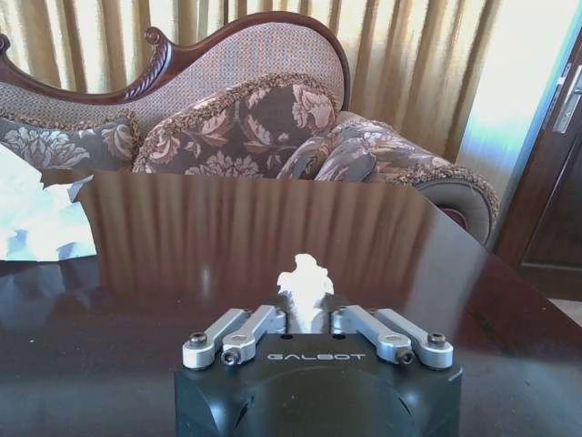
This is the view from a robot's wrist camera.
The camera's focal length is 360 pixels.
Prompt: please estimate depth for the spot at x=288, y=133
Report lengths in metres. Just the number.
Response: 1.291

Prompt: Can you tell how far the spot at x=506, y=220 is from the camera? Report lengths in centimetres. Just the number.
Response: 156.6

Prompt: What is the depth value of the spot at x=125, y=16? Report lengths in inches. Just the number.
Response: 69.4

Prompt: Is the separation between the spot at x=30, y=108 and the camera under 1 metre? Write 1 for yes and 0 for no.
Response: 0

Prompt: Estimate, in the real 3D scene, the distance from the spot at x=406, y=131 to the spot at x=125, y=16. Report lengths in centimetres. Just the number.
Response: 170.9

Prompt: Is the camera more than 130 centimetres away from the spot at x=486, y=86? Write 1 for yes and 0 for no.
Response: 1

